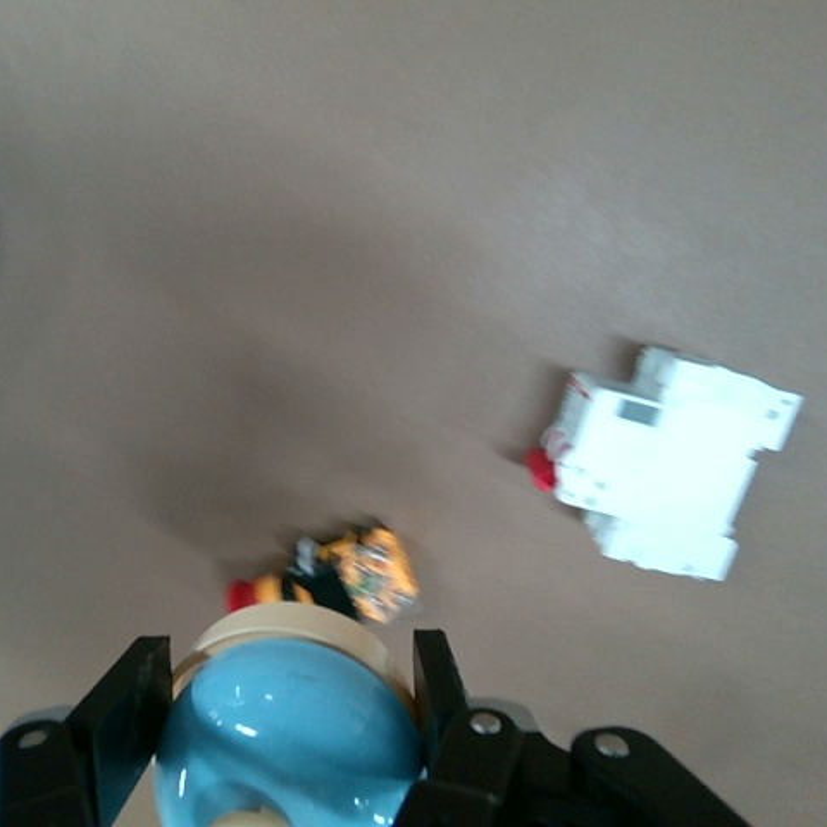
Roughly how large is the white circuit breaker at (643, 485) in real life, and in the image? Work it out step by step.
True size: about 7.6 cm
Endpoints: (613, 557), (697, 361)
Size in the image = sqrt((697 - 613)^2 + (557 - 361)^2) = 213 px
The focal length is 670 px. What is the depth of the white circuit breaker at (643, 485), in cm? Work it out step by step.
Depth = focal length * true size / size in the image = 670 * 7.6 / 213 = 23.9 cm
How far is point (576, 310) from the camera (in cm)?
25.9
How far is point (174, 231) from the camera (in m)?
0.273
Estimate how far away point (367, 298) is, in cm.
26.9
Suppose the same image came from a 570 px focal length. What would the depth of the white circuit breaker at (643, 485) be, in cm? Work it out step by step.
Depth = focal length * true size / size in the image = 570 * 7.6 / 213 = 20.3 cm
